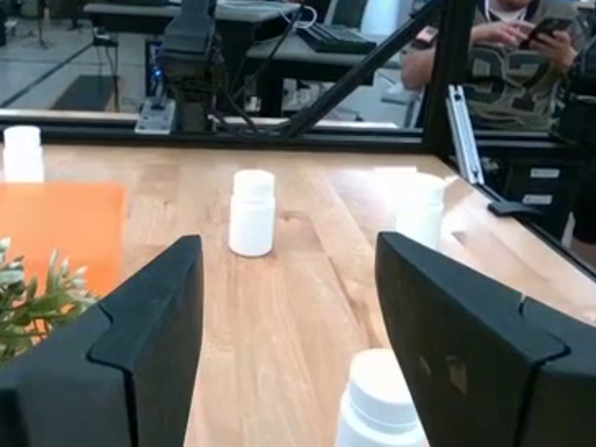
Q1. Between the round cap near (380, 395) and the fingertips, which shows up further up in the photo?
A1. the fingertips

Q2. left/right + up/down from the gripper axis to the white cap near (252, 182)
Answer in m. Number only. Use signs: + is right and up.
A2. (0.002, -0.123)

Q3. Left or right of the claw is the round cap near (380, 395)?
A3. right

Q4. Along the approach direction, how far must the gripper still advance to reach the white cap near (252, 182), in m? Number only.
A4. 0.332

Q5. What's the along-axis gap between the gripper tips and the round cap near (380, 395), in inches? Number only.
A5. 3.1

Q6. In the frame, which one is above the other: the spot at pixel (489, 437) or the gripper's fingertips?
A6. the gripper's fingertips

